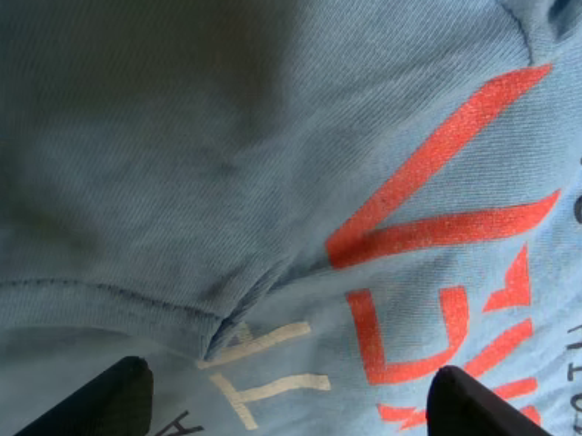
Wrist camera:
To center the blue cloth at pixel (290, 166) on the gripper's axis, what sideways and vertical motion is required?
The in-plane displacement between the gripper axis and the blue cloth amounts to 0.0 in to the right and 1.3 in up.
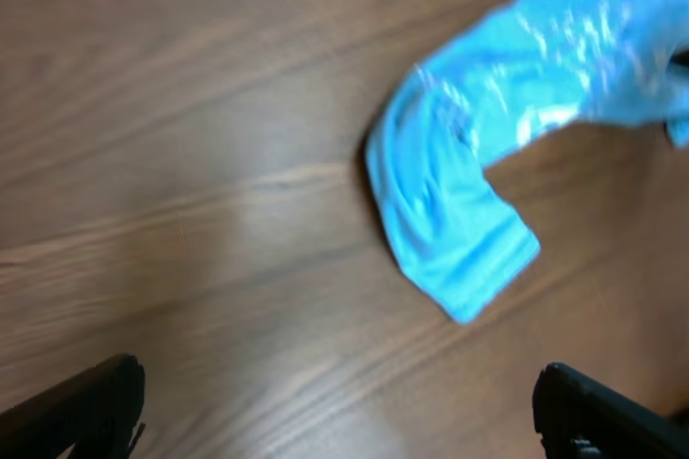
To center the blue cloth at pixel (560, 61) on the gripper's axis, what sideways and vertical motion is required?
The in-plane displacement between the gripper axis and the blue cloth amounts to 7.6 in to the right and 1.8 in up.
